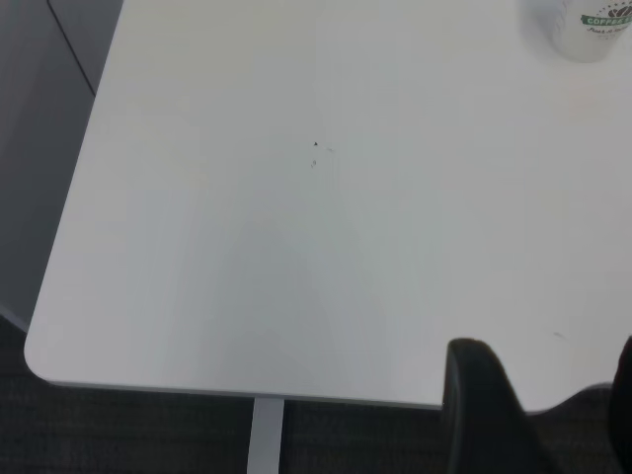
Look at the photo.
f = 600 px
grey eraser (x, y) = can't see any grey eraser
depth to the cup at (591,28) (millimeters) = 556
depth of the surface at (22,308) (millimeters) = 906
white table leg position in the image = (265,435)
